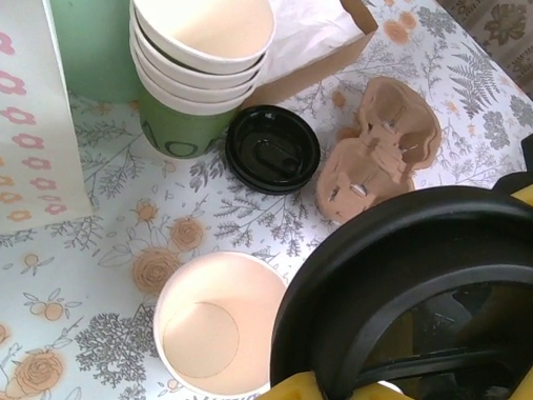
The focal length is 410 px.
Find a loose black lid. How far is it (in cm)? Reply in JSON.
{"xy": [271, 147], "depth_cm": 40.5}
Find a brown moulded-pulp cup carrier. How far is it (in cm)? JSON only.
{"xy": [377, 147], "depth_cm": 43.2}
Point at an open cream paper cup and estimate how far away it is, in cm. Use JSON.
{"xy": [221, 322], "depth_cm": 34.9}
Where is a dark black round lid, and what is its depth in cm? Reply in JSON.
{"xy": [409, 248], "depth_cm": 8.5}
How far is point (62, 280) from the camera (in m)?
0.309
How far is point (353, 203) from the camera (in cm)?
44.7
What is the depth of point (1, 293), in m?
0.290
